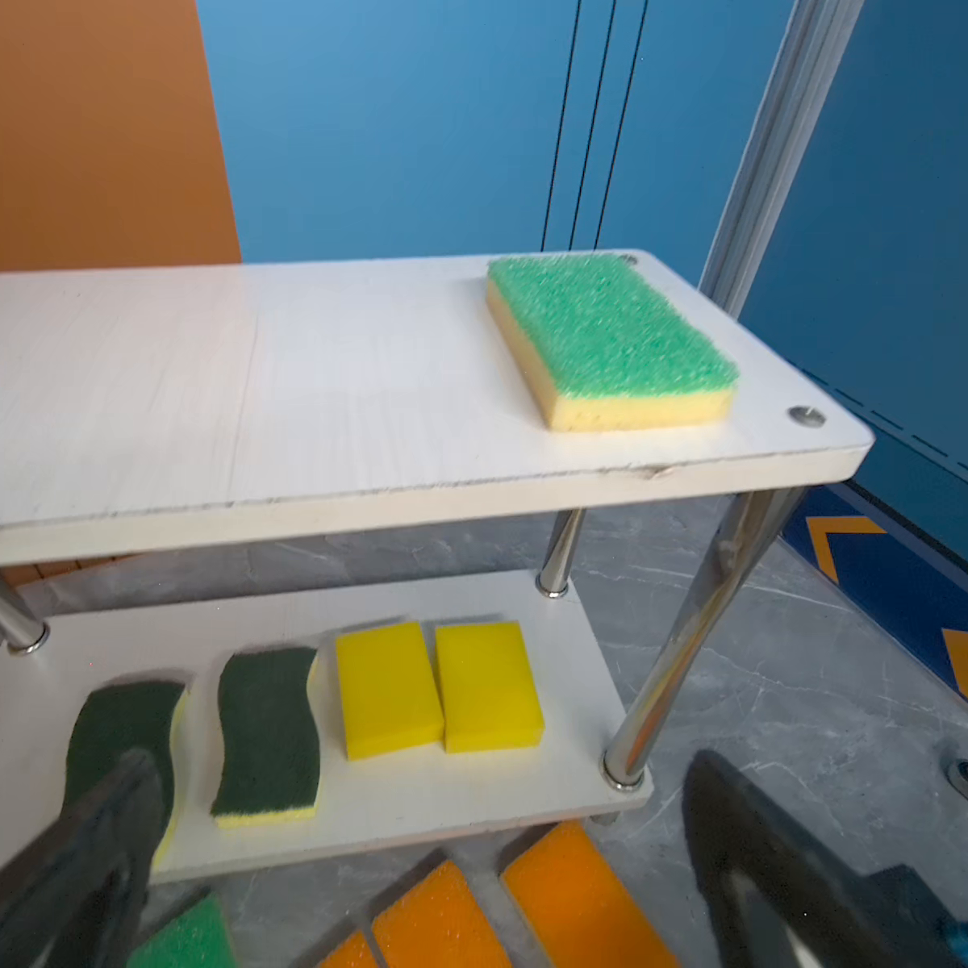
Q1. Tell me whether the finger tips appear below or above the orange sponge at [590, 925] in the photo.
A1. Above.

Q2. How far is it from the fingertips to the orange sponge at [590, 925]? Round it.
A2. 37 cm.

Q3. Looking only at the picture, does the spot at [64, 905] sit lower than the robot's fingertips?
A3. Yes.

